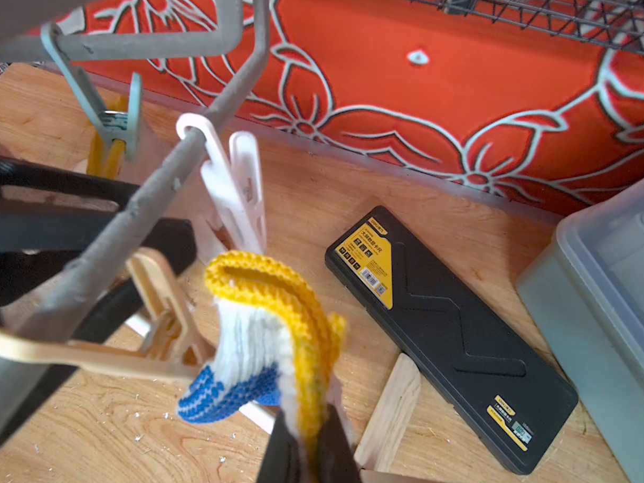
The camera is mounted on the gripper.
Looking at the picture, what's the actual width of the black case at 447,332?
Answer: 3.7 inches
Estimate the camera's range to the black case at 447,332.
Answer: 13.3 inches
